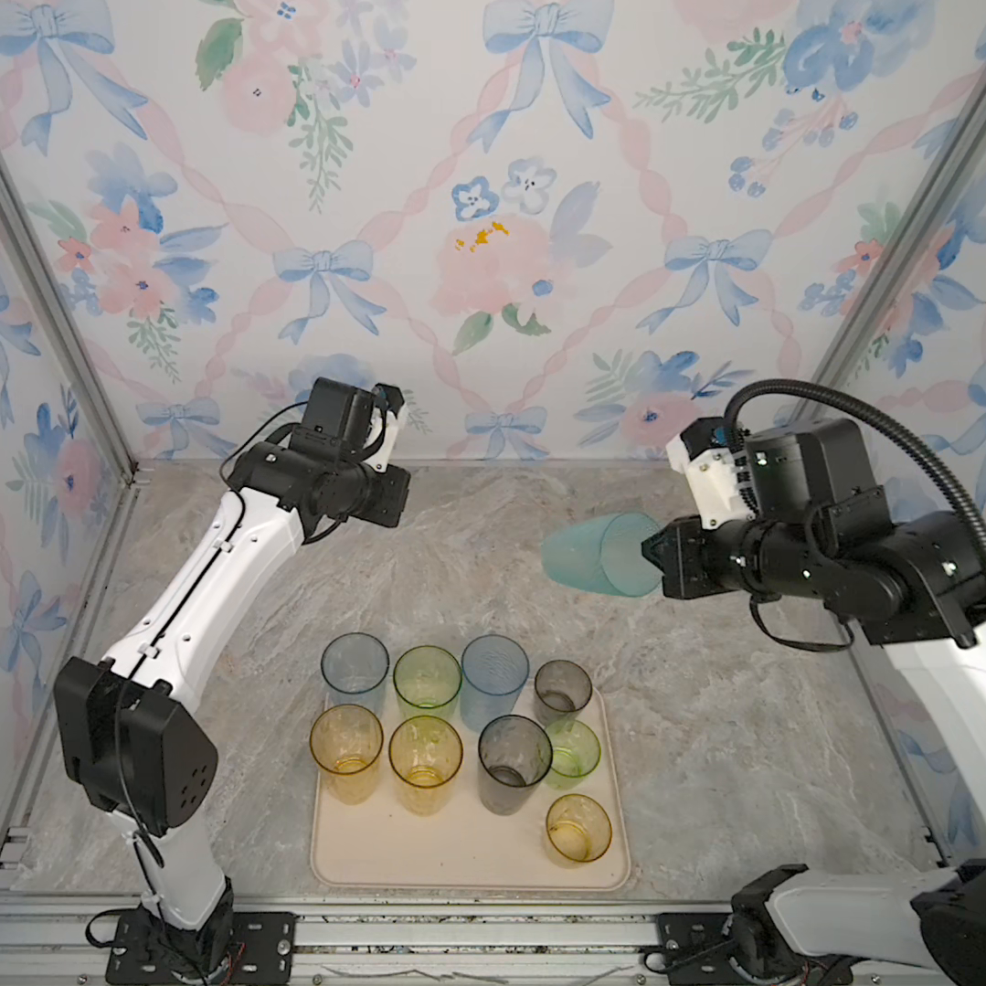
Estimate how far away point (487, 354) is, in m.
1.12
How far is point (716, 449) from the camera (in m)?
0.56
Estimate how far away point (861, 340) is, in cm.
104.9
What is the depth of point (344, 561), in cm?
111.3
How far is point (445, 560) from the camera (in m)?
1.11
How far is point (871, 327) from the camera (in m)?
1.03
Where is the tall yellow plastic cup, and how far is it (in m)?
(416, 752), 0.823 m
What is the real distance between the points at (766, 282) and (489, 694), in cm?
74.6
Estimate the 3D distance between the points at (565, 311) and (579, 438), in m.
0.27
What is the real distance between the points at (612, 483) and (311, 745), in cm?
74.1
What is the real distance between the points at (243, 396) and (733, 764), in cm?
93.8
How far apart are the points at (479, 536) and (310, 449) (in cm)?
56.2
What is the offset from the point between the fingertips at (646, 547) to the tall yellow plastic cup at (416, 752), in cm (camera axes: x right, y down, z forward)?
-22.6, 24.9, 15.1
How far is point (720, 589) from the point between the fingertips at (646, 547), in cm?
10.4
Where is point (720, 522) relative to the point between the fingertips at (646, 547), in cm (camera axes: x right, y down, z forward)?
2.8, -2.3, -9.9
